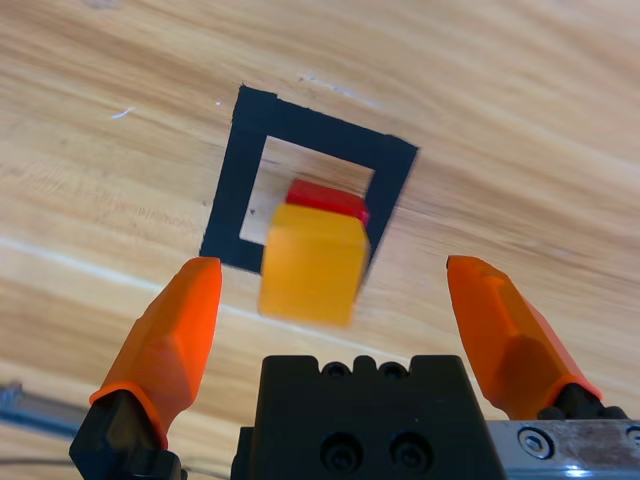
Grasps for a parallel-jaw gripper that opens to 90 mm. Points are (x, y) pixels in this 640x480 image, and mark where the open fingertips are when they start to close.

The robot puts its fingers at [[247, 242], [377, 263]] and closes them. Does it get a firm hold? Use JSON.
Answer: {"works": true}

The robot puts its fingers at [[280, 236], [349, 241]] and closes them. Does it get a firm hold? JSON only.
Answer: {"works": false, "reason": "too_narrow"}

